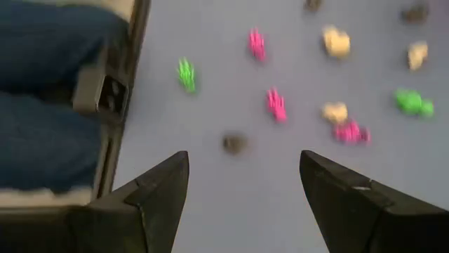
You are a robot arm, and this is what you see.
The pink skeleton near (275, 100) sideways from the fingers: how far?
44 millimeters right to line up with the pink skeleton near (275, 100).
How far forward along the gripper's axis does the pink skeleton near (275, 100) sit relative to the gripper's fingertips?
About 142 millimeters, forward only.
